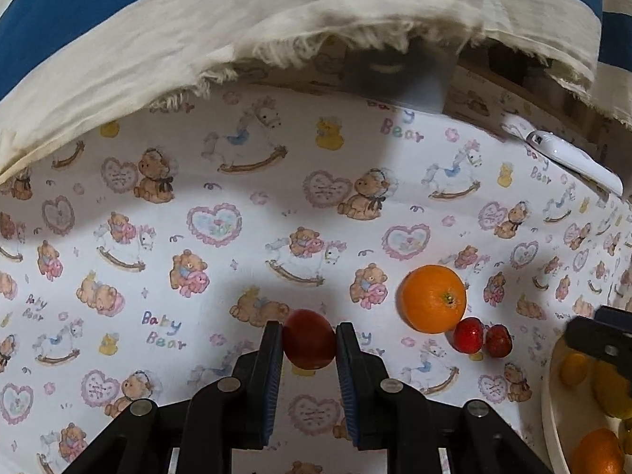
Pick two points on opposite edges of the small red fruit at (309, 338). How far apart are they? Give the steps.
Real size ~ 2.7 cm
Opposite edges: (309, 309), (309, 370)
Apparent size = 370 - 309 = 61 px
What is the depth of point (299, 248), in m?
0.196
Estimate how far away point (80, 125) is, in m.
0.080
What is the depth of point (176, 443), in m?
0.061
